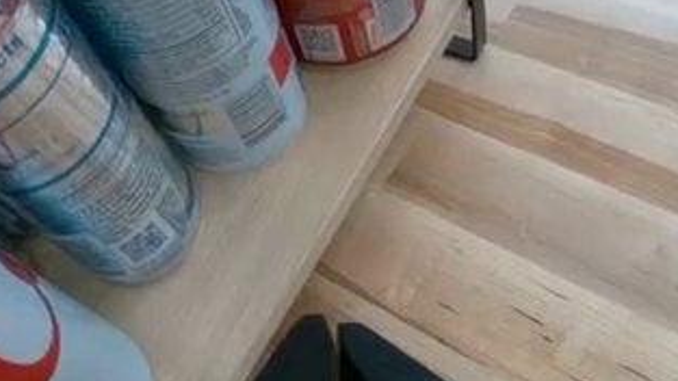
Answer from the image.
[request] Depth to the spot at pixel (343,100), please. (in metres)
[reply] 0.278 metres
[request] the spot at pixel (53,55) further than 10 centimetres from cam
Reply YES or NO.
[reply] YES
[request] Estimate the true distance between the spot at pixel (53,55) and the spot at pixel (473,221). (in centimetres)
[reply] 18.1 centimetres
